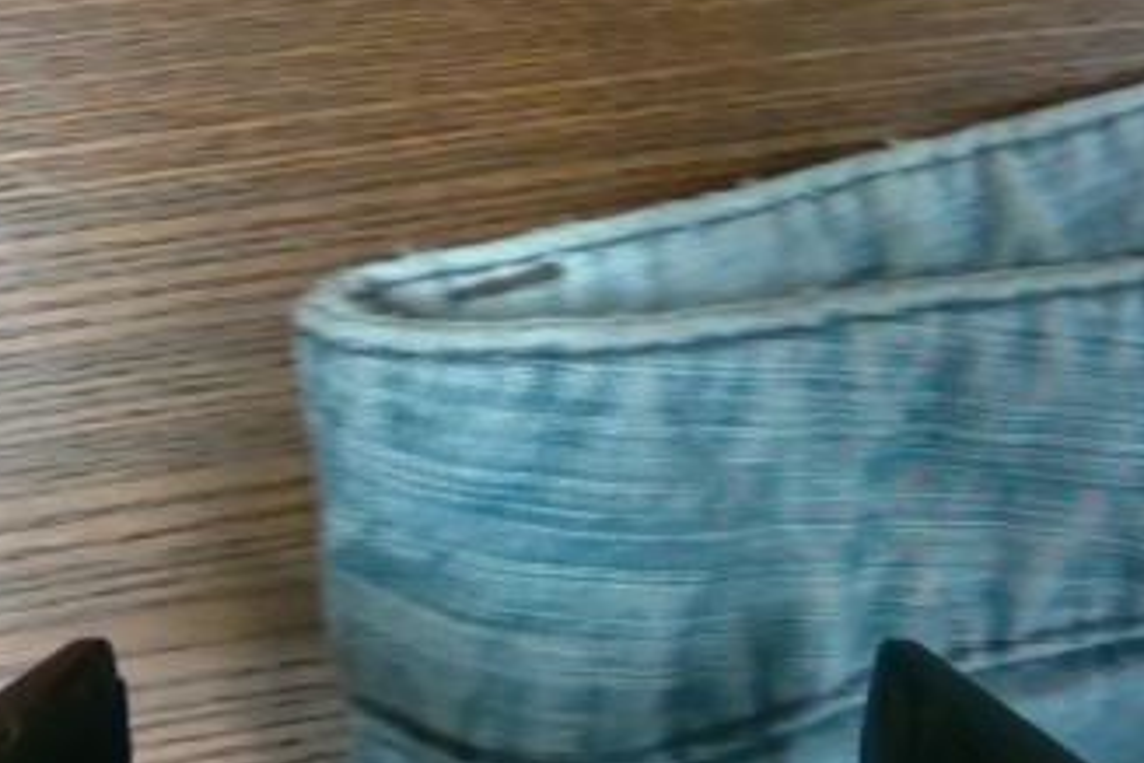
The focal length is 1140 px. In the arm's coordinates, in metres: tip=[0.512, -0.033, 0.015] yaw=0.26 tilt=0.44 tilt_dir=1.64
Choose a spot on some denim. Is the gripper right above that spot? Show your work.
Denim: pixel (1107, 393)
Going straight down, the gripper lands at: (479, 628)
Offset right in the image ~ 0.066 m
Offset up in the image ~ 0.024 m
Image right, in the arm's axes = (cos(yaw), sin(yaw)) = (cos(0.26), sin(0.26)) = (0.966, 0.257)
Image up, in the arm's axes = (-sin(yaw), cos(yaw)) = (-0.257, 0.966)
Move = offset right * image right + offset up * image up = 0.066 * (0.966, 0.257) + 0.024 * (-0.257, 0.966) = (0.058, 0.040) m
New position = tip + move = (0.512, -0.033) + (0.058, 0.040) = (0.570, 0.007) m
Length of the move = sqrt(0.058**2 + 0.040**2) = 0.070 m
Lined up (within 0.02 m)? 0.070 >= 0.02, so no
